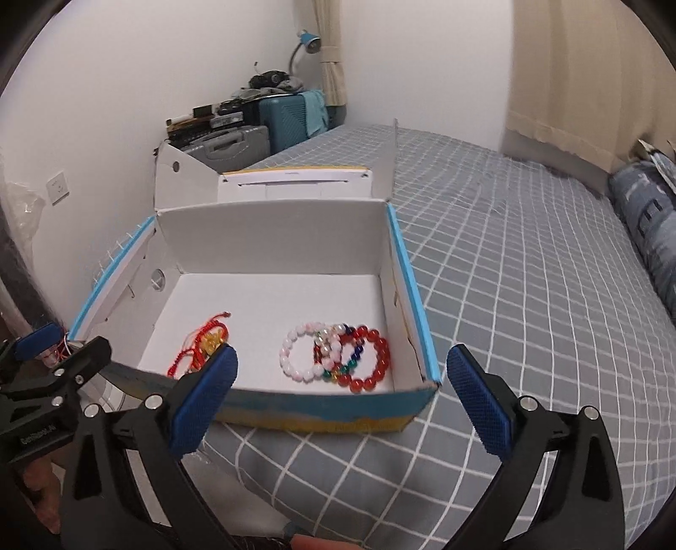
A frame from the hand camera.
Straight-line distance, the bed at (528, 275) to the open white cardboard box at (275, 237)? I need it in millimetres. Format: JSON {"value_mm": 438}
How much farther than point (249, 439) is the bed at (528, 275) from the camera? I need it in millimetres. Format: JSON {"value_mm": 188}
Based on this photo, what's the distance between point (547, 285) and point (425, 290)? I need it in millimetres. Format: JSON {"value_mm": 255}
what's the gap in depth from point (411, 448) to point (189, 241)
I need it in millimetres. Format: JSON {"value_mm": 139}
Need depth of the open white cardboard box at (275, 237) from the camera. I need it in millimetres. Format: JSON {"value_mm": 337}
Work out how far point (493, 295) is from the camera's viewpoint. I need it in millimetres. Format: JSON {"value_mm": 349}
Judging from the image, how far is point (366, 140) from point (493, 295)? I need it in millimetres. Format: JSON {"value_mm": 935}
